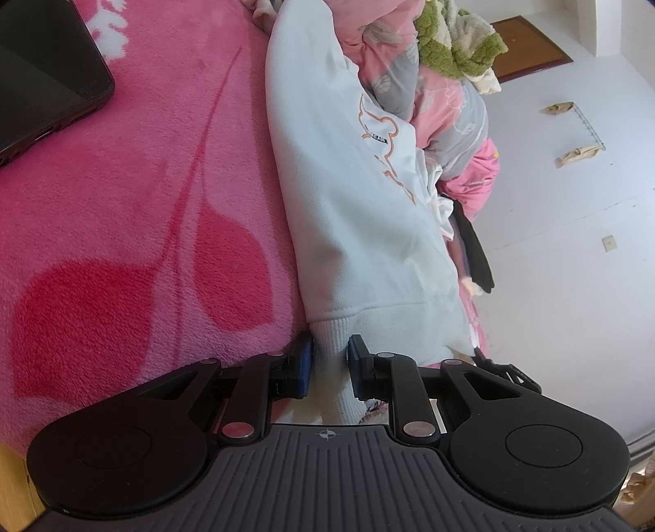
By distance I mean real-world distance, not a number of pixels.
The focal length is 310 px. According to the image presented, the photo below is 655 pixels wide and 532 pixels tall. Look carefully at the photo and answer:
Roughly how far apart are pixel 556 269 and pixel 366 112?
1611 millimetres

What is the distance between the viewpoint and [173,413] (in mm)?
62

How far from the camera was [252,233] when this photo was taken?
0.135 meters

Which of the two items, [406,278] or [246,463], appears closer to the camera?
[246,463]

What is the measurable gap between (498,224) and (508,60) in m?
1.463

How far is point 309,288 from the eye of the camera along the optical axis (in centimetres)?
15.4

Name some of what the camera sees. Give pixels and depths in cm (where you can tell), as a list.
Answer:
- white sweatshirt (360, 197)
- pink flowered blanket (123, 213): 8.1 cm
- black laptop (45, 70)

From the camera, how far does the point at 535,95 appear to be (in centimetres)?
155.4

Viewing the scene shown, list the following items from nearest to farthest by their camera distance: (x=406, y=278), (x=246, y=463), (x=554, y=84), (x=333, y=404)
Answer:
(x=246, y=463) → (x=333, y=404) → (x=406, y=278) → (x=554, y=84)

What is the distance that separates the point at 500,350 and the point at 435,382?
1.769m

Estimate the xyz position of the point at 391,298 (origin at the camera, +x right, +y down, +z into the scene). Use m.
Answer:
(0.043, 0.019, 0.199)

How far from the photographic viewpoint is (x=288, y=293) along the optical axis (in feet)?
0.482

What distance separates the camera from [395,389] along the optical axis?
81 mm

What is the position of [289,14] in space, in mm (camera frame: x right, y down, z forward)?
(-34, -230, 203)

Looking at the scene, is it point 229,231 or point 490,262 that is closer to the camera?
point 229,231

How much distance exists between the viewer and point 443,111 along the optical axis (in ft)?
2.053

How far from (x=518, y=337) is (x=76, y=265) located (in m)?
1.856

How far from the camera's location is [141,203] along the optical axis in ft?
0.289
